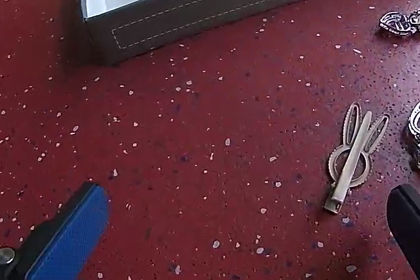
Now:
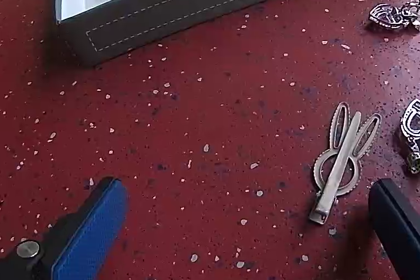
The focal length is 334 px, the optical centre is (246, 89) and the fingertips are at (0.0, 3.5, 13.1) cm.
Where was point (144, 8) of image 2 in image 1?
[168, 10]
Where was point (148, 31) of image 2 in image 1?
[170, 32]
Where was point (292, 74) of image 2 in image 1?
[307, 75]
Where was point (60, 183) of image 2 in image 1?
[83, 174]
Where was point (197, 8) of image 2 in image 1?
[217, 12]
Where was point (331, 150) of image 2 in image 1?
[344, 146]
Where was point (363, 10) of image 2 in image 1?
[373, 17]
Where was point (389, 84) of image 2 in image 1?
[398, 87]
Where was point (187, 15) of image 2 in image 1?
[207, 18]
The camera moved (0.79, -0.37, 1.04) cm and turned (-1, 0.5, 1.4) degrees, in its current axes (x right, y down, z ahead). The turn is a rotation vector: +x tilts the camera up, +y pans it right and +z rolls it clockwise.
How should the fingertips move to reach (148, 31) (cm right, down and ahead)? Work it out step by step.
Same point in image 1: (170, 32)
Lens distortion: too large to triangulate
Depth by eye ≈ 17.9 cm
Right of the camera ≈ -5.5 cm
Down from the camera ≈ -3.2 cm
Offset = (right, down, depth) − fingertips = (-5.5, -3.2, 17.9) − (0.0, 3.5, 13.1) = (-5.5, -6.7, 4.8) cm
If I closed now, would that point be between the fingertips? no
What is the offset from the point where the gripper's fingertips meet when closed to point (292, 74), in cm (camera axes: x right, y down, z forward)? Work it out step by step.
Same point in image 1: (307, 75)
Lens distortion: small
Corrected for the turn = (307, 75) rotated by (1, -0.5, -1.4) degrees = (304, 68)
Parallax in x = 304 − 292 = 12 px
Pixels from centre = 304 − 246 = 58 px
Depth = (focal length × move right − pixels from centre × move ahead) / parallax = (334 × 0.79 − 58 × 1.04) / 12 = (263.86 − 60.32) / 12 = 203.54 / 12 = 17.0 cm
Right of the camera = (x − centre x) × depth / focal length = (292 − 246) × 17.0 / 334 = 2.3 cm
Down from the camera = (y − centre y) × depth / focal length = (74 − 89) × 17.0 / 334 = -0.8 cm
Offset = (right, down, depth) − fingertips = (2.3, -0.8, 17.0) − (0.0, 3.5, 13.1) = (2.3, -4.3, 3.9) cm
If I closed now, would that point be between the fingertips? no
